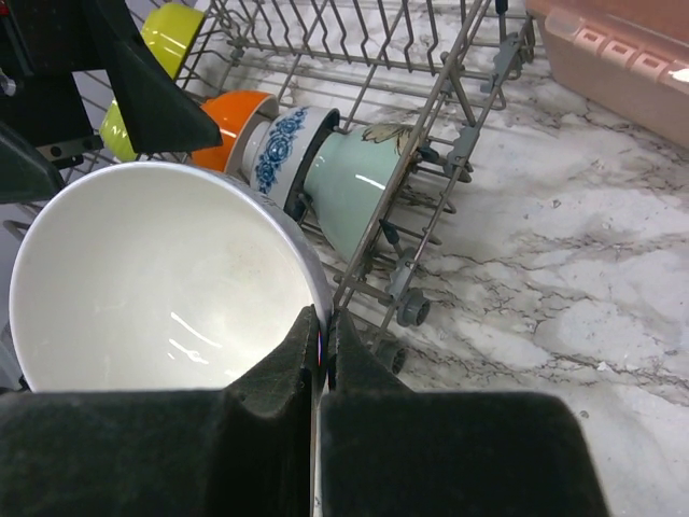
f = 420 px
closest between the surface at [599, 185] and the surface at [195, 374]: the surface at [195, 374]
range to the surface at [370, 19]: 0.501m
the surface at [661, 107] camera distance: 0.271m
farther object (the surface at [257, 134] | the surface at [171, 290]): the surface at [257, 134]
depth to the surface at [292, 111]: 0.346m
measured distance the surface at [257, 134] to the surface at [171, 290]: 0.212m
